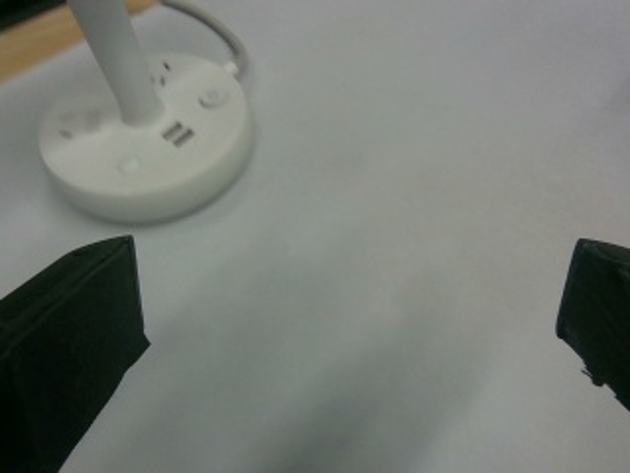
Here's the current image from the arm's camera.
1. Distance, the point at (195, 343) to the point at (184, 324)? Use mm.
12 mm
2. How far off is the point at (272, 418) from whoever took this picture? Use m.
0.176 m
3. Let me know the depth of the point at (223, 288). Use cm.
20.8 cm
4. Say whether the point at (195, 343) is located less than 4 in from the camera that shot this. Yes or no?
no
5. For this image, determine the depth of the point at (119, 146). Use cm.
22.0 cm
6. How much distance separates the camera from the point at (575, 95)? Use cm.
29.2 cm
